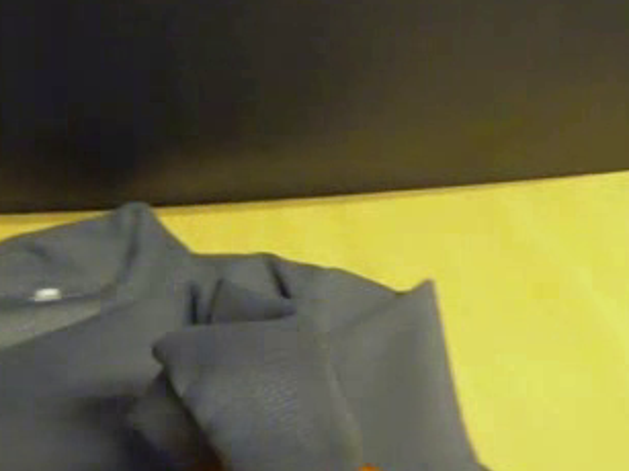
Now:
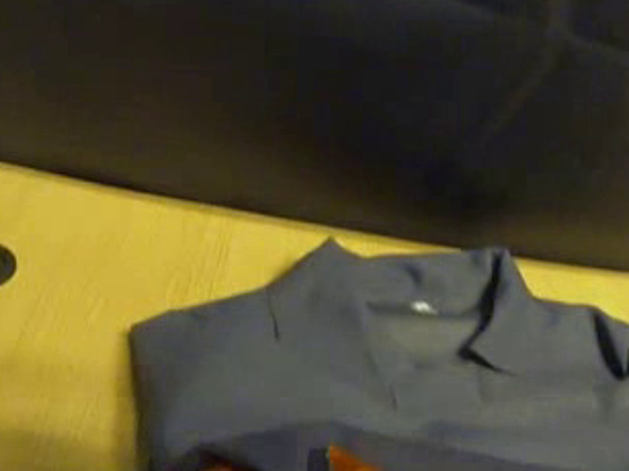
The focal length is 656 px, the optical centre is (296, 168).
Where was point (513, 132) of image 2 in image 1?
[40, 67]
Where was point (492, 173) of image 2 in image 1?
[53, 121]
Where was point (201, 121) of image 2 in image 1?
out of view
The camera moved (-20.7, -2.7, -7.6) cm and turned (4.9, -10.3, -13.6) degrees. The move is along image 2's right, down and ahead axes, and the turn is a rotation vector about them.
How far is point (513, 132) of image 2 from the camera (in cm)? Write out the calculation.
In image 1: (40, 67)
Lens distortion: too large to triangulate
Estimated depth ~ 42.5 cm
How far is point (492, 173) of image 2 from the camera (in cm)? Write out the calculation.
In image 1: (53, 121)
Lens distortion: too large to triangulate
Estimated depth ~ 45.6 cm
